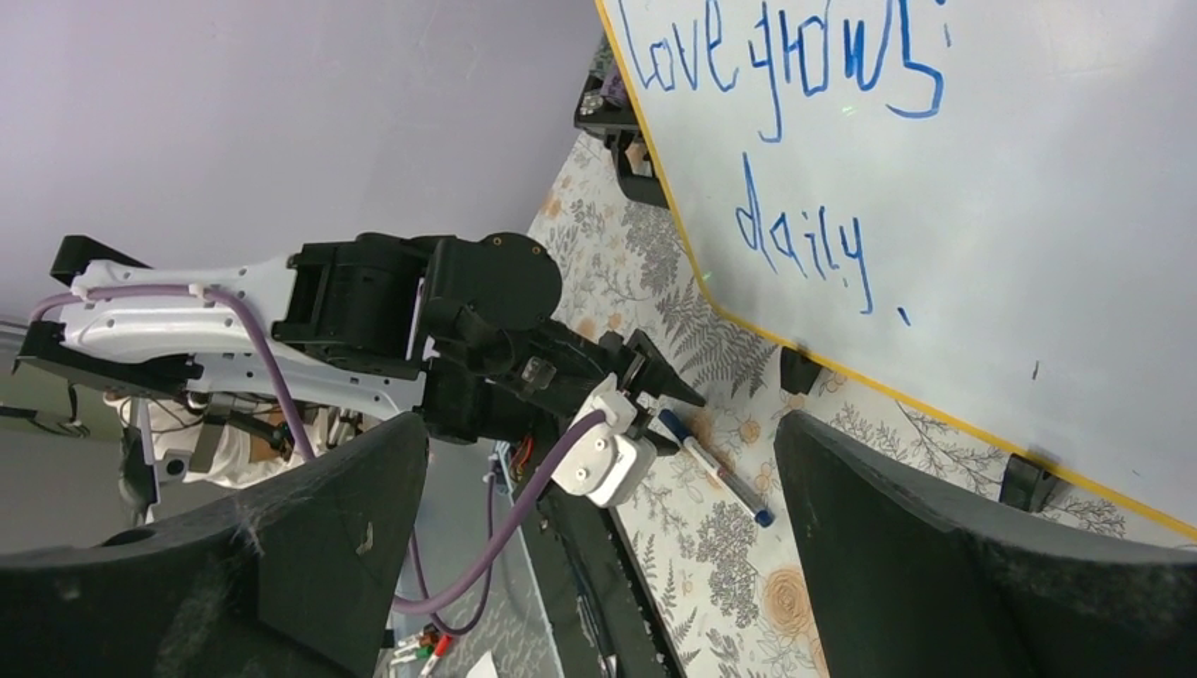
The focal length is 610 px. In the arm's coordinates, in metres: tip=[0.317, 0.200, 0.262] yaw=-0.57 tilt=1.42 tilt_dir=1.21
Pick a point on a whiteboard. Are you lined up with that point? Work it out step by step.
Whiteboard: at (925, 154)
Going straight down, the gripper lands at: (1040, 521)
Error right in the image ≈ 0.045 m (measured in the arm's xy plane; from this camera angle, the point appears left of the landing spot)
Error up in the image ≈ 0.117 m
Image right, in the arm's axes = (cos(yaw), sin(yaw)) = (cos(-0.57), sin(-0.57)) = (0.842, -0.540)
Image up, in the arm's axes = (-sin(yaw), cos(yaw)) = (0.540, 0.842)
Move = error right × image right + error up × image up = 0.045 × (0.842, -0.540) + 0.117 × (0.540, 0.842) = (0.101, 0.074) m
Goal = tip + move = (0.317, 0.200) + (0.101, 0.074) = (0.418, 0.274) m
Length of the move = √(0.101² + 0.074²) = 0.125 m
Lined up (within 0.02 m)? 0.125 ≥ 0.02, so no
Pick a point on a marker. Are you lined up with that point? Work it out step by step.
Marker: at (671, 420)
Going straight down, the gripper lands at: (1040, 521)
Error right in the image ≈ -0.239 m
Error up in the image ≈ 0.113 m
Image right, in the arm's axes = (cos(yaw), sin(yaw)) = (cos(-0.57), sin(-0.57)) = (0.842, -0.540)
Image up, in the arm's axes = (-sin(yaw), cos(yaw)) = (0.540, 0.842)
Move = error right × image right + error up × image up = -0.239 × (0.842, -0.540) + 0.113 × (0.540, 0.842) = (-0.140, 0.224) m
Goal = tip + move = (0.317, 0.200) + (-0.140, 0.224) = (0.177, 0.424) m
Length of the move = √((-0.140)² + 0.224²) = 0.264 m
Lined up (within 0.02 m)? 0.264 ≥ 0.02, so no
